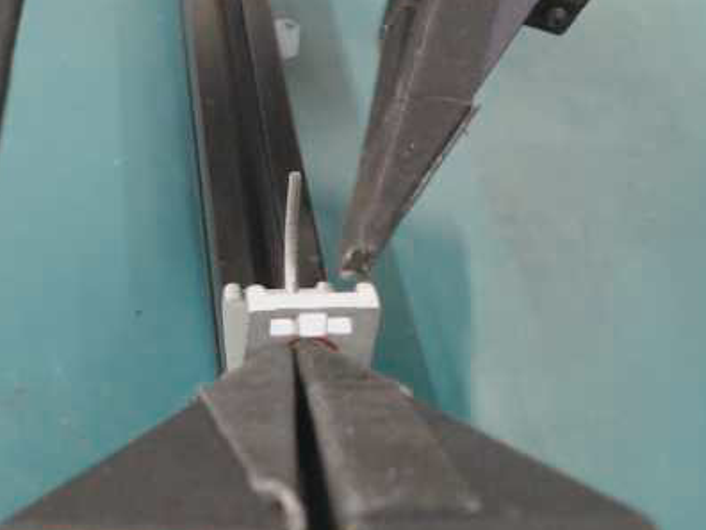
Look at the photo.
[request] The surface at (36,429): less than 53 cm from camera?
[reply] yes
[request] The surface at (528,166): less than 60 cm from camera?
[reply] yes
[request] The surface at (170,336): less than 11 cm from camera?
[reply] no
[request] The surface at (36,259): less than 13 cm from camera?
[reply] no
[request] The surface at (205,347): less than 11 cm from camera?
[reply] no
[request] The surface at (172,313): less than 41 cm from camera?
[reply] yes
